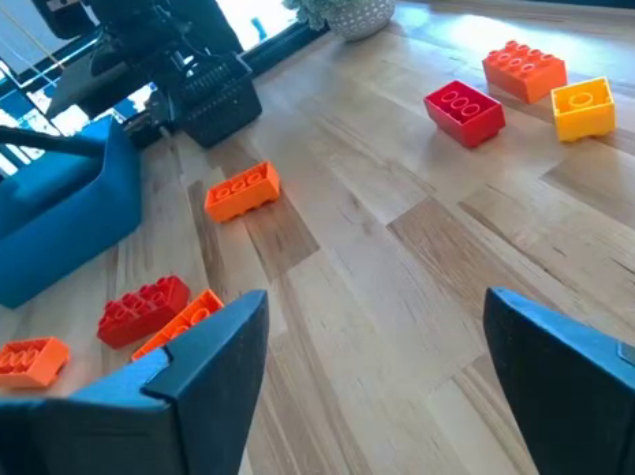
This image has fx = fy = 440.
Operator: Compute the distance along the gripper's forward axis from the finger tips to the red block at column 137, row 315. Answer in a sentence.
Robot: Depth-wise, along the approach, the red block at column 137, row 315 lies in front of the fingers by 18 cm.
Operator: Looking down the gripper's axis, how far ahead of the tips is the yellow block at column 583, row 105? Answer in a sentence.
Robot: The forward offset of the yellow block at column 583, row 105 from the gripper's fingertips along the approach axis is 18 cm.
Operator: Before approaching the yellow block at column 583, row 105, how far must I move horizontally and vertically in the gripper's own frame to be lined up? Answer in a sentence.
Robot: In the gripper's own frame, pointing the fingers straight at the yellow block at column 583, row 105 calls for a shift of 14 cm to the right and 3 cm up.
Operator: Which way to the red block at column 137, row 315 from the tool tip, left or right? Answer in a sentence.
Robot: Relative to the end effector, the red block at column 137, row 315 falls on the left.
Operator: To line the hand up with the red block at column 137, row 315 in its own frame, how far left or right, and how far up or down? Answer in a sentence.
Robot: To line the gripper up with the red block at column 137, row 315 in its own frame, it should move 15 cm to the left and 11 cm down.
